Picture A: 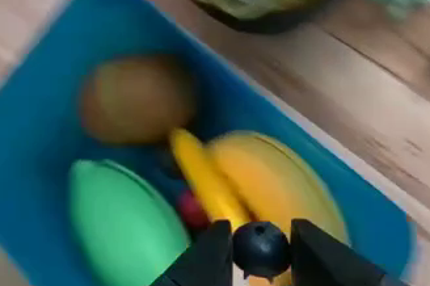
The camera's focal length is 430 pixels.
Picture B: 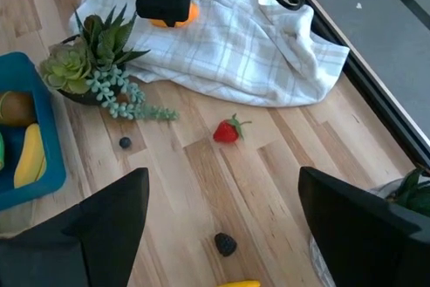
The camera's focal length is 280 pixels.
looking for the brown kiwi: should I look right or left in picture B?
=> Left.
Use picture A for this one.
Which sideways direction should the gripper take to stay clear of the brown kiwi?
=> Right.
